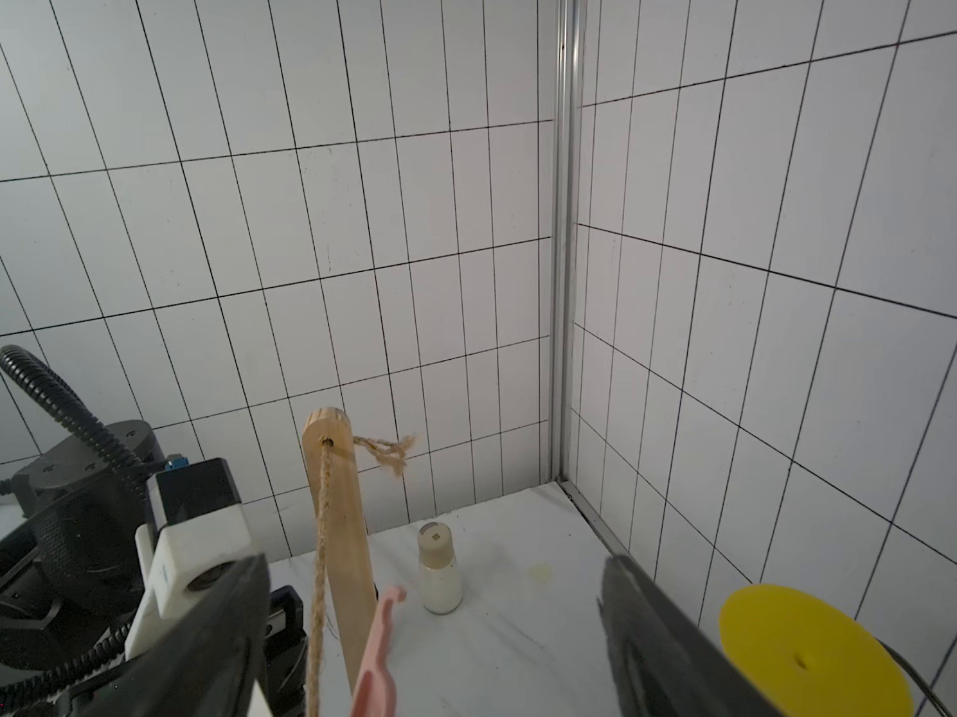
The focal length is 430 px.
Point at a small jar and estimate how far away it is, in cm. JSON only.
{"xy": [440, 583], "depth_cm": 60.8}
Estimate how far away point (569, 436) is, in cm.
84.0
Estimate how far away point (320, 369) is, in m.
0.685
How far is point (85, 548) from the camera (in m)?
0.219
